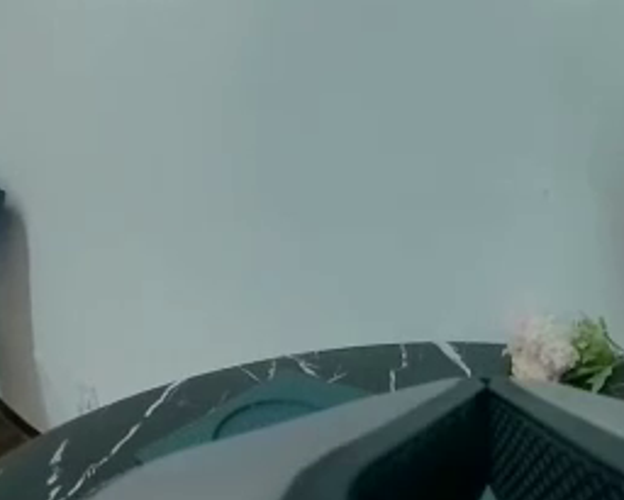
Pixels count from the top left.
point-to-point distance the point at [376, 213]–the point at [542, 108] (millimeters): 284
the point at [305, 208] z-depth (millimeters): 592
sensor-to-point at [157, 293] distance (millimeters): 783
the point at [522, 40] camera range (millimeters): 392
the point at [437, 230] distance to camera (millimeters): 503
